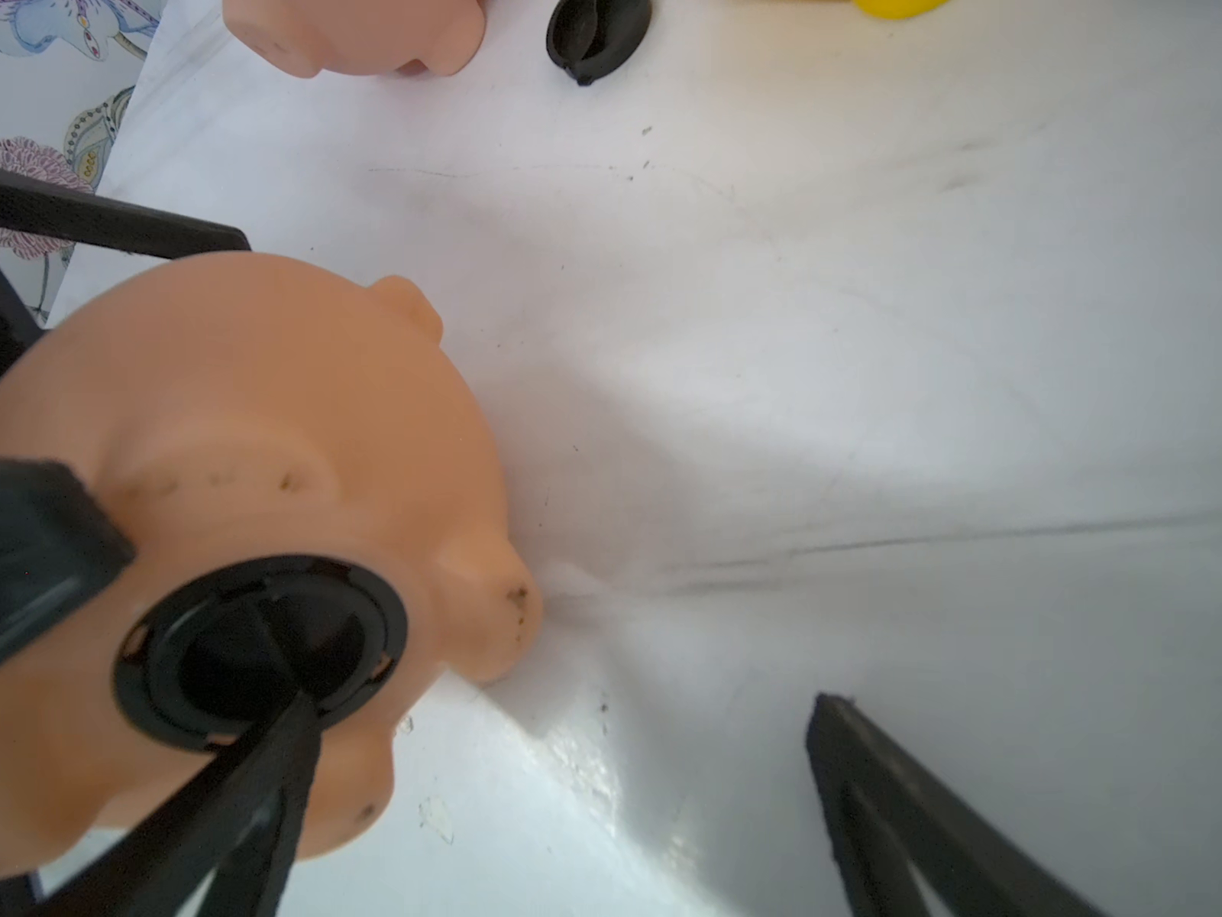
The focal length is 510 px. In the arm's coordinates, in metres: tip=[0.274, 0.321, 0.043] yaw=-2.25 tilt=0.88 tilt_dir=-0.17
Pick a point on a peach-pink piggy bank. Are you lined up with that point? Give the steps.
Peach-pink piggy bank: at (255, 413)
Where the gripper would land if lowered straight down: (627, 704)
Offset right in the image ≈ -0.019 m
Offset up in the image ≈ 0.045 m
Image right, in the arm's axes = (cos(yaw), sin(yaw)) = (cos(-2.25), sin(-2.25)) = (-0.628, -0.778)
Image up, in the arm's axes = (-sin(yaw), cos(yaw)) = (0.778, -0.628)
Move = offset right · image right + offset up · image up = -0.019 · (-0.628, -0.778) + 0.045 · (0.778, -0.628) = (0.047, -0.013) m
New position = tip + move = (0.274, 0.321) + (0.047, -0.013) = (0.321, 0.308) m
Distance to move = √(0.047² + (-0.013)²) = 0.049 m
Lined up (within 0.02 m)? 0.049 ≥ 0.02, so no
